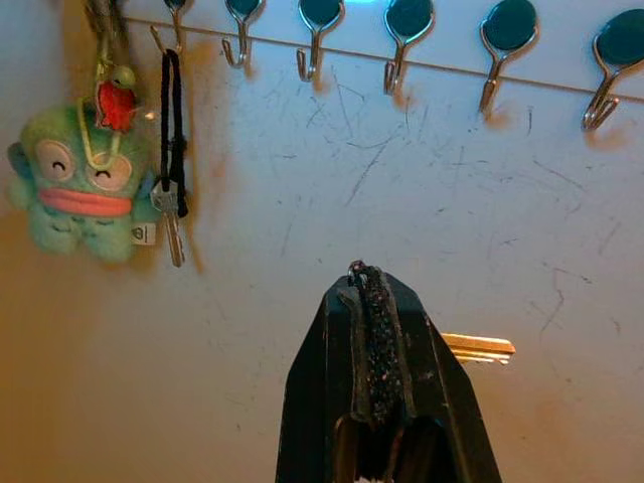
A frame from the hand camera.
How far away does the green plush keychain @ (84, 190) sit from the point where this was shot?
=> approx. 22.8 cm
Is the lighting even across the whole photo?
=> No, the corners are darker and warmer
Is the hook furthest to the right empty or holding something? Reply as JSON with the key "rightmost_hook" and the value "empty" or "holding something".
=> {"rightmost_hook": "empty"}
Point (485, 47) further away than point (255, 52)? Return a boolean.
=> false
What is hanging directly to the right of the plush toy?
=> A silver key on a black cord hangs just to the right of the plush toy.
